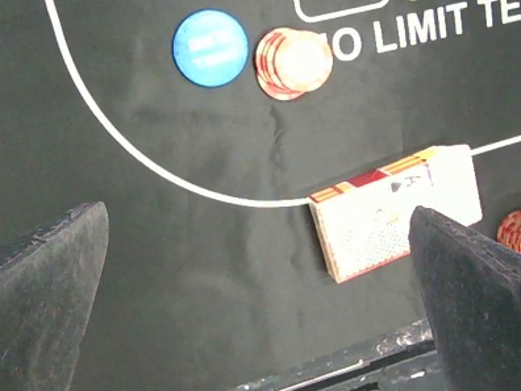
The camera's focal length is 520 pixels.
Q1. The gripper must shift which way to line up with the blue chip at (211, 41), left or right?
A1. That's left.

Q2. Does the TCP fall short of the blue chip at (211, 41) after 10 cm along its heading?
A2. yep

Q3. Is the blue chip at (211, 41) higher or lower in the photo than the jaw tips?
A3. The blue chip at (211, 41) is higher in the photo.

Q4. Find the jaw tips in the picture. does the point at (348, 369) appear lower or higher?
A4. The point at (348, 369) is lower in the picture.

